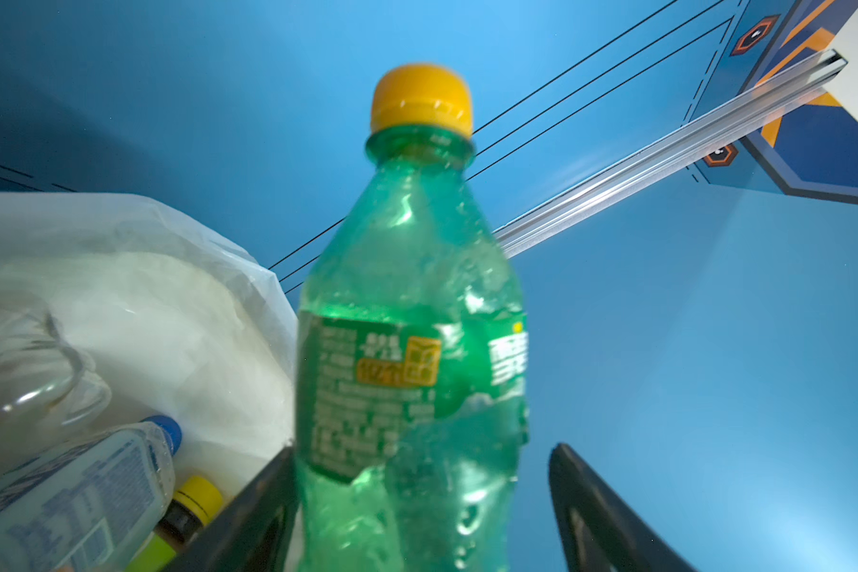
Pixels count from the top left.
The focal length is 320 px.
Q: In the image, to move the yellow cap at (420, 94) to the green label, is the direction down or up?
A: down
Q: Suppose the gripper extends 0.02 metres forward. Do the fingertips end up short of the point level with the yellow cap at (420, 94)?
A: yes
